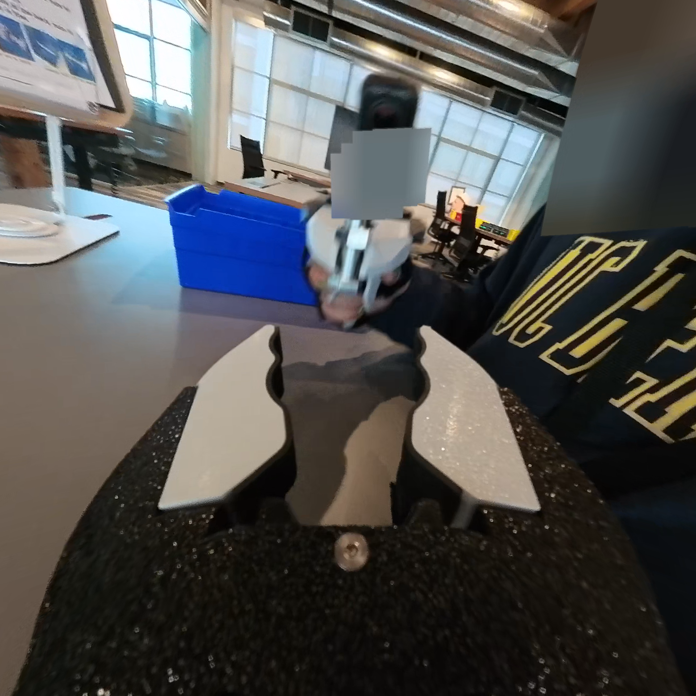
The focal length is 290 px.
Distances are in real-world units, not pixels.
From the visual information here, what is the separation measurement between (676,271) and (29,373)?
0.410 meters

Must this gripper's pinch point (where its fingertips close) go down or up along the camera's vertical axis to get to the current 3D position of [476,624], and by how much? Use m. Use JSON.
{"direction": "down", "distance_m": 0.049}

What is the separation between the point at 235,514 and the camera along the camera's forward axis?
0.209 feet

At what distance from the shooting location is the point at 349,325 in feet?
0.937

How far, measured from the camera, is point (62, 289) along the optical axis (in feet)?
1.008

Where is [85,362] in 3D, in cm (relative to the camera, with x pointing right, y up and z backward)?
(-20.8, -1.2, -23.1)

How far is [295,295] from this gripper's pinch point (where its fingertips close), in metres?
0.295

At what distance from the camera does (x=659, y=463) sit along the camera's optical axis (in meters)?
0.128

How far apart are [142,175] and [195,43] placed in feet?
7.533

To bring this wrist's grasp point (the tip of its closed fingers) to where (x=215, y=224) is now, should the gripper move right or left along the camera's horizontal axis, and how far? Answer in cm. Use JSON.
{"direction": "left", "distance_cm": 15.4}

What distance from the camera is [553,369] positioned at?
19.3cm

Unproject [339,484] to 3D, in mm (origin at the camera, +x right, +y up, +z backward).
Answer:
(-6, -92, -198)

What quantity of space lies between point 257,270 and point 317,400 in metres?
0.213

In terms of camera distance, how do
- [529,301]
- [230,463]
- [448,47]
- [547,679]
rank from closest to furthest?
1. [547,679]
2. [230,463]
3. [529,301]
4. [448,47]

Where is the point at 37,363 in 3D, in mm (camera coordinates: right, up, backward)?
(-232, -11, -218)

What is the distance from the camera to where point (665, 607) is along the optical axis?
11.2 cm

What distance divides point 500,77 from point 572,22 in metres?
0.881

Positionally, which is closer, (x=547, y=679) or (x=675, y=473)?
(x=547, y=679)

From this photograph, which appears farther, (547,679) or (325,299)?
(325,299)

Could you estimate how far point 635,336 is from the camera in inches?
6.26

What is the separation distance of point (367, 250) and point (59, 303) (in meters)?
0.323

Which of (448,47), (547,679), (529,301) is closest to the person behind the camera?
(547,679)

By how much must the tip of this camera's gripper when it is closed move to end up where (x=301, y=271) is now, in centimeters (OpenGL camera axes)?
(-6.4, 9.5, -25.4)

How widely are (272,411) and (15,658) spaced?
0.449ft

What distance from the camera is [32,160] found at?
246.4 cm

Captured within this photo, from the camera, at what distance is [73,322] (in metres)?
0.268

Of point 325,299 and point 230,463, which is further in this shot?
point 325,299
